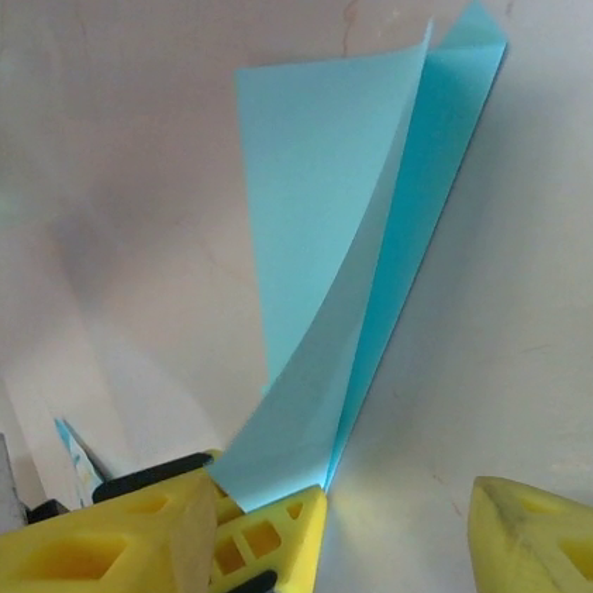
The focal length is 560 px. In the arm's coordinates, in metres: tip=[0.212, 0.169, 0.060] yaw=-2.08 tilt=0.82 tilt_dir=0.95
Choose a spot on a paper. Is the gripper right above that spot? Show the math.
Paper: pixel (355, 144)
Where the gripper would land: (506, 396)
Gap right in the image ≈ -0.049 m
Gap up in the image ≈ 0.053 m
Image right, in the arm's axes = (cos(yaw), sin(yaw)) = (cos(-2.08), sin(-2.08)) = (-0.487, -0.873)
Image up, in the arm's axes = (-sin(yaw), cos(yaw)) = (0.873, -0.487)
Move = gap right × image right + gap up × image up = -0.049 × (-0.487, -0.873) + 0.053 × (0.873, -0.487) = (0.070, 0.017) m
New position = tip + move = (0.212, 0.169) + (0.070, 0.017) = (0.282, 0.186) m
Distance to move = √(0.070² + 0.017²) = 0.072 m
Lined up (within 0.02 m)? 0.072 ≥ 0.02, so no
